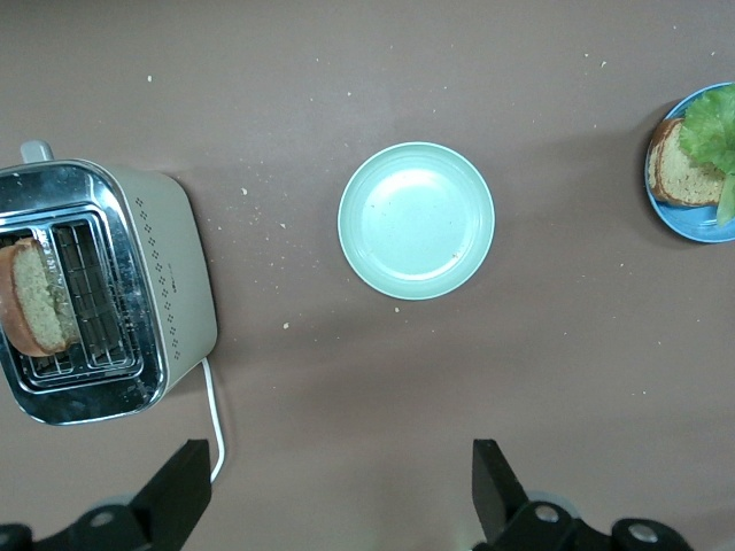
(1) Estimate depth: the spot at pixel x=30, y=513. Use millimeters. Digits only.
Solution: 641
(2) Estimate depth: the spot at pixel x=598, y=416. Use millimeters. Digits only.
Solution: 640
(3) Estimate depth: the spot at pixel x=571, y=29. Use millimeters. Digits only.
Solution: 556
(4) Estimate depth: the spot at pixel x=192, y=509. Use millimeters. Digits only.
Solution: 136
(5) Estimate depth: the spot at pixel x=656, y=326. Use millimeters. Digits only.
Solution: 620
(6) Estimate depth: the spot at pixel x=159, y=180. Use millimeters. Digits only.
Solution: 513
